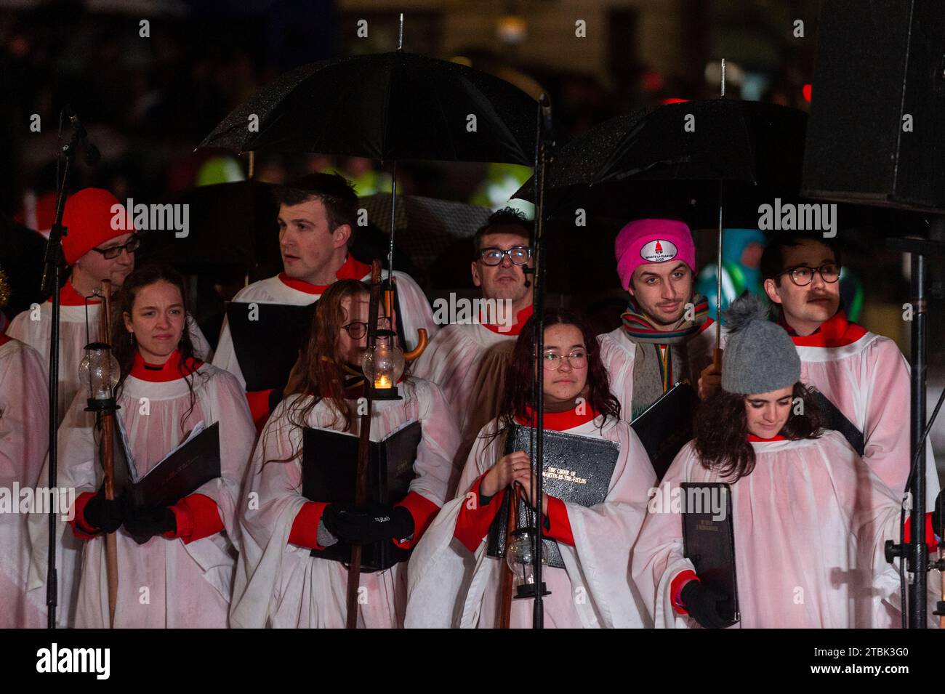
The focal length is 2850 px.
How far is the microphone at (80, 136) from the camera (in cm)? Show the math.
Edge pixels: (64, 108), (97, 164)
Actual span parallel to the image plane ≈ 22.5 cm
Apparent span = sqrt((97 - 64)^2 + (164 - 108)^2) = 65 px
Depth = focal length * actual span / apparent span = 2850 * 22.5 / 65 = 986.5 cm
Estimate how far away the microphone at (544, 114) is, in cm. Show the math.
Edge pixels: (544, 92), (546, 136)
Actual span parallel to the image plane ≈ 13.4 cm
Apparent span = sqrt((546 - 544)^2 + (136 - 92)^2) = 44 px
Depth = focal length * actual span / apparent span = 2850 * 13.4 / 44 = 868.0 cm
